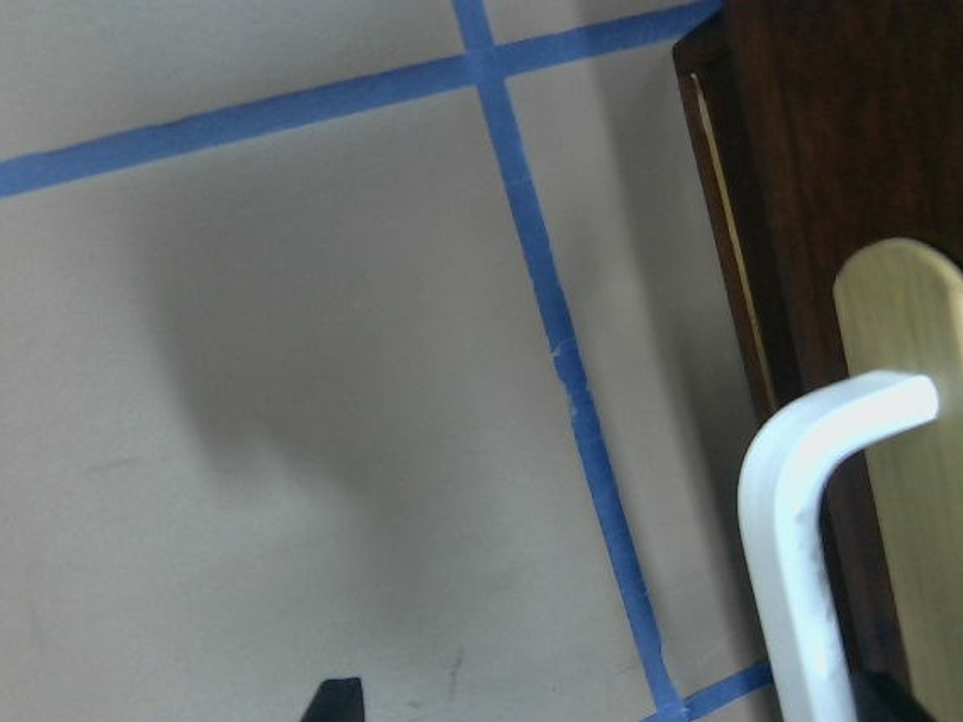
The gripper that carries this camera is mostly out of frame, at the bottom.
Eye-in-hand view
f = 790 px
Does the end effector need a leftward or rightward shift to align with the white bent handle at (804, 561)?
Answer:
Right
